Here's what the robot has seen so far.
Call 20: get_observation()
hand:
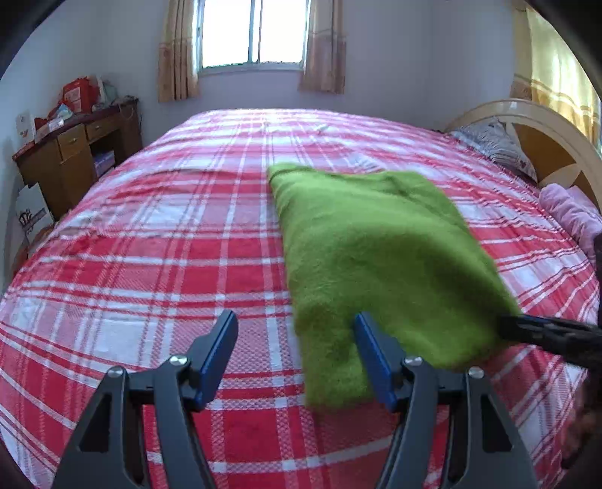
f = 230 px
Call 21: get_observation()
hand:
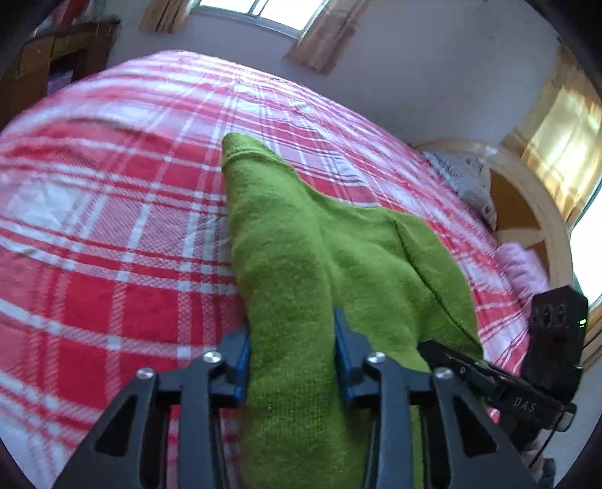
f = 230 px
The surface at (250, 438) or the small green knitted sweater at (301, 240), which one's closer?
the surface at (250, 438)
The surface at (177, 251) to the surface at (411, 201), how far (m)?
about 0.473 metres
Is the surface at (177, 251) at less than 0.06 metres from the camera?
no
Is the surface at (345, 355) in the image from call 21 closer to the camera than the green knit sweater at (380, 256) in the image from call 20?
yes
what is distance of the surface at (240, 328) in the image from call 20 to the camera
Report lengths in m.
about 0.156 metres
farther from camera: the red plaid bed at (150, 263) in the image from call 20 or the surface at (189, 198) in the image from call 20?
the surface at (189, 198) in the image from call 20
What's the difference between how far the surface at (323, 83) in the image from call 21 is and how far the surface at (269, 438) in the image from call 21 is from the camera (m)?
about 1.449 metres
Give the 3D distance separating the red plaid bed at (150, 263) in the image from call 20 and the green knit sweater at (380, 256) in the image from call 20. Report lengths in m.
about 0.205 metres
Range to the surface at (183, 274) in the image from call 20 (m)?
about 0.188 metres
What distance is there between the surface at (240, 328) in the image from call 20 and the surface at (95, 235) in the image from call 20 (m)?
about 0.222 metres
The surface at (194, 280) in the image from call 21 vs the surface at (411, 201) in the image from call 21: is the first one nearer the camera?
yes
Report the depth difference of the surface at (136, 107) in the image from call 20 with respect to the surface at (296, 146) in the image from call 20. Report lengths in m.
about 0.896 metres
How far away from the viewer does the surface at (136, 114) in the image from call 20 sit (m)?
about 1.408 metres
